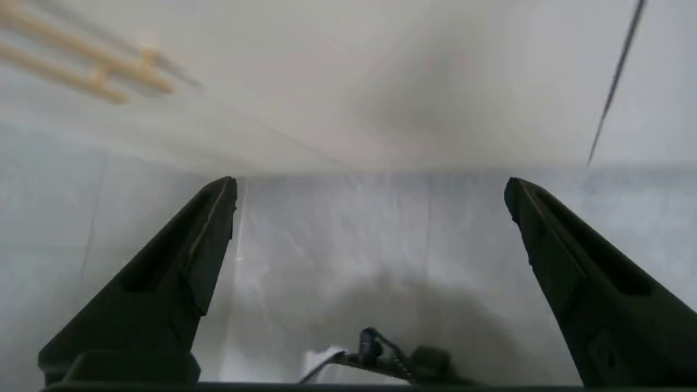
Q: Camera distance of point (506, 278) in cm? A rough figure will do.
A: 67 centimeters.
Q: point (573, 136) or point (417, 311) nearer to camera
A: Point (573, 136).
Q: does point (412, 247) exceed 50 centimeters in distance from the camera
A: Yes.
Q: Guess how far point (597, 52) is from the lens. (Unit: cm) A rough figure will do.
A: 26 centimeters.
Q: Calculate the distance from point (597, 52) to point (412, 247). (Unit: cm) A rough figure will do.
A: 56 centimeters.
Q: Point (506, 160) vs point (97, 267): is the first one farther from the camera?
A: No.
